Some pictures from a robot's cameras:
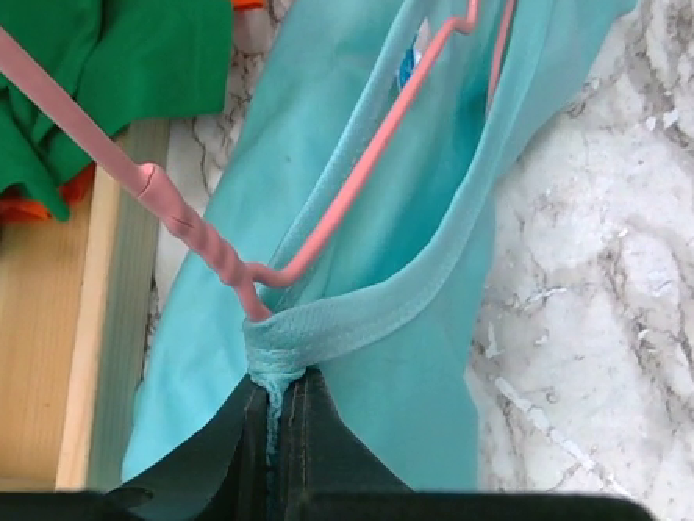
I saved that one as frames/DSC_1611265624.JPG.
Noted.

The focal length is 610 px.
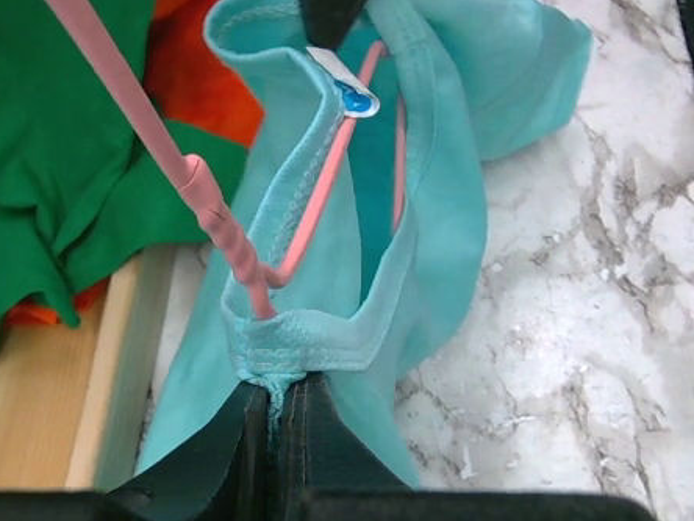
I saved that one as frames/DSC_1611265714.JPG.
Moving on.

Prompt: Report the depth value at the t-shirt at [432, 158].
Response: 25.6 centimeters.

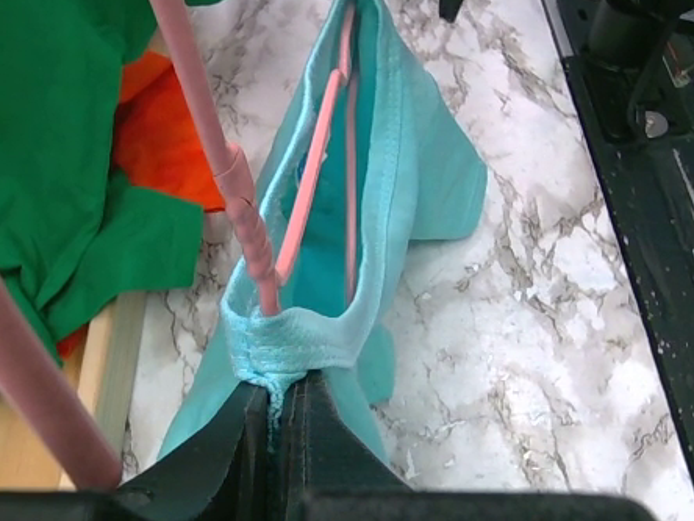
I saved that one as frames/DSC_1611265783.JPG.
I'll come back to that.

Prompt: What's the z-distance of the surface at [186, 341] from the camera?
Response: 45.3 centimeters.

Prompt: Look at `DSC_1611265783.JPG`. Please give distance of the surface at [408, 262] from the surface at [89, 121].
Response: 24.8 centimeters.

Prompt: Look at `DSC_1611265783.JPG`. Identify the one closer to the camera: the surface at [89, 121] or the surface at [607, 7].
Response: The surface at [89, 121].

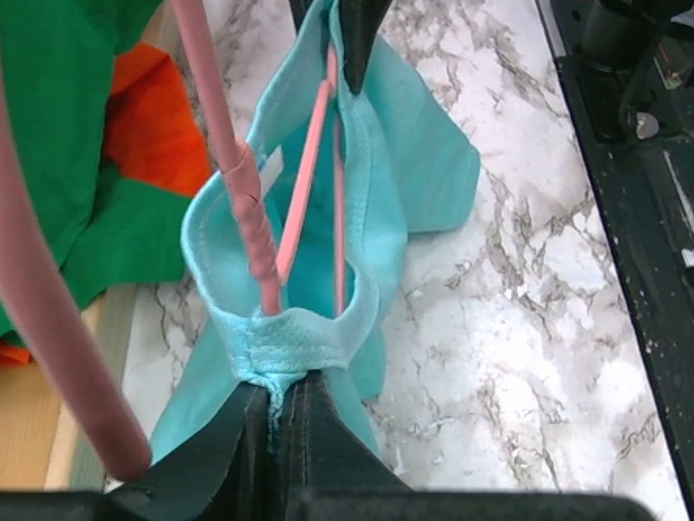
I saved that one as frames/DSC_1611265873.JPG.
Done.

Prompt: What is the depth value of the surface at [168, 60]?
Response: 52.8 centimeters.

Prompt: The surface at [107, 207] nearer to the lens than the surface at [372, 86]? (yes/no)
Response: No.

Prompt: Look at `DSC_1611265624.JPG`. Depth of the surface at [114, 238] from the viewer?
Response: 32.0 centimeters.

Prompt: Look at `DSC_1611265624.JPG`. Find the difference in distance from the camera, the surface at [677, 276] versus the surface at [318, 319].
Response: 19.1 centimeters.

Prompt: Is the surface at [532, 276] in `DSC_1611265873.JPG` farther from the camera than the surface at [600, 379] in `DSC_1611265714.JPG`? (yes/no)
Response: Yes.

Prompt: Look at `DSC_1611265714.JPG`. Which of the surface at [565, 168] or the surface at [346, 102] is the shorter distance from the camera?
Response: The surface at [346, 102].

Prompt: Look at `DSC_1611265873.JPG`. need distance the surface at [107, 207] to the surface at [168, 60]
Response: 16.8 centimeters.

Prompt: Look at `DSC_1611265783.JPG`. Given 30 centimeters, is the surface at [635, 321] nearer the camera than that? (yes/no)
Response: No.

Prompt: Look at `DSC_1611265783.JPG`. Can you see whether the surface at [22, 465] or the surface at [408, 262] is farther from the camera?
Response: The surface at [408, 262].

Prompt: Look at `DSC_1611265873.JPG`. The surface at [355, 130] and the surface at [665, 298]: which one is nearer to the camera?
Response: The surface at [355, 130].

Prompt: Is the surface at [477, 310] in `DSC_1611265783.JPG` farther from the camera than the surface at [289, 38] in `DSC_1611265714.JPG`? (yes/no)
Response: Yes.

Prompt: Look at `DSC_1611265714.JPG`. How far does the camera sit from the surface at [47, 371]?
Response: 38.0 centimeters.

